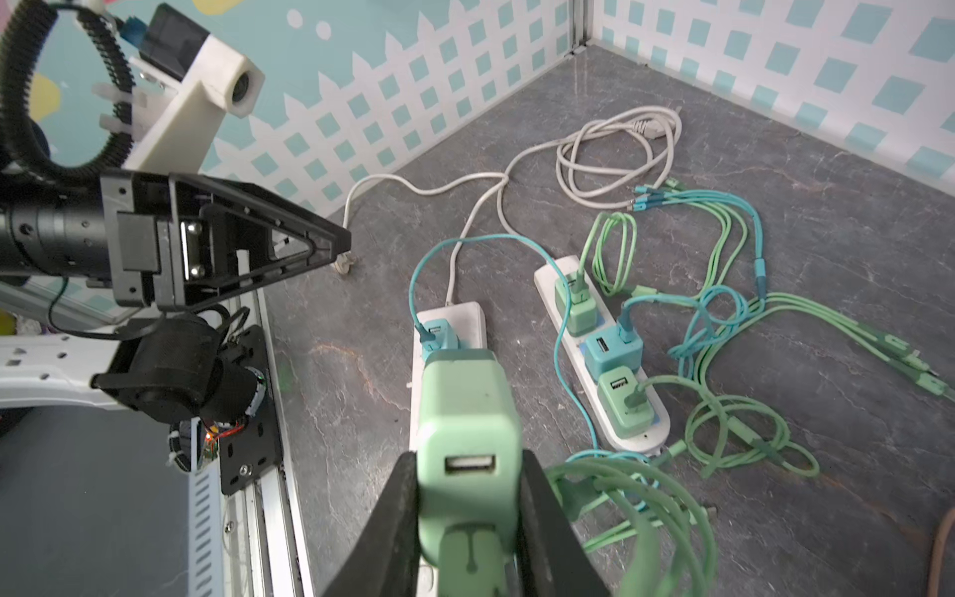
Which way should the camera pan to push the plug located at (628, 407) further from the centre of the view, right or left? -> left
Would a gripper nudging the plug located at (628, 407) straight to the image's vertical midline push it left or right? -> left
